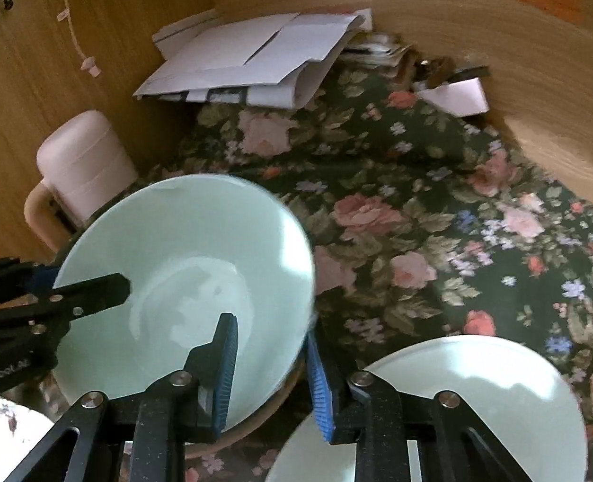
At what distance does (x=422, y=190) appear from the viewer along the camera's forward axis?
0.259 m

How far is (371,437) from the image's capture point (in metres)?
0.054

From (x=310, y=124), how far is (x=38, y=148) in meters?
0.269

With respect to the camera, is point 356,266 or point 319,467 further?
point 356,266

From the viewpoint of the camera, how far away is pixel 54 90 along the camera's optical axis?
0.605 feet

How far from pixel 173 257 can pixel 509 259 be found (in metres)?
0.256

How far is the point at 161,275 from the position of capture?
162 mm

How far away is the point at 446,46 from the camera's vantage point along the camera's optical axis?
235 mm

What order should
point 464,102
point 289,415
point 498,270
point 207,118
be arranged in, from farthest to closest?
point 207,118 > point 464,102 > point 498,270 > point 289,415

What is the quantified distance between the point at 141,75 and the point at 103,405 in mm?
341

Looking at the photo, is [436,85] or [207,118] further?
[207,118]

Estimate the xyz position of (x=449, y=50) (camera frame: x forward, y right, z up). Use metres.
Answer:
(0.238, 0.174, 0.208)

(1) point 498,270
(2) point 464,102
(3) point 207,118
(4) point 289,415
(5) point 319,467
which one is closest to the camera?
(5) point 319,467

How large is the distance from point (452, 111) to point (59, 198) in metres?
0.375

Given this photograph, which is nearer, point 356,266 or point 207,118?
point 356,266

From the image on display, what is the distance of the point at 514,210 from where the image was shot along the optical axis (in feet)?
0.752

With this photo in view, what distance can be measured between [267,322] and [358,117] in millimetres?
182

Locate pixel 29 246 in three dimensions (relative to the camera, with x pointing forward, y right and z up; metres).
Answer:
(0.211, -0.279, -0.003)

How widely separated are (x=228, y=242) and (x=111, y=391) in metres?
0.105

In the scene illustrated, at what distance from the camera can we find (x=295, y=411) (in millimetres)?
150

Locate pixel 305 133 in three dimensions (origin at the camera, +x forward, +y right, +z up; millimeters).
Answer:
(249, 9, 96)

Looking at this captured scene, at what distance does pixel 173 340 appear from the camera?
145 millimetres

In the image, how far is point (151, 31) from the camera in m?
0.252
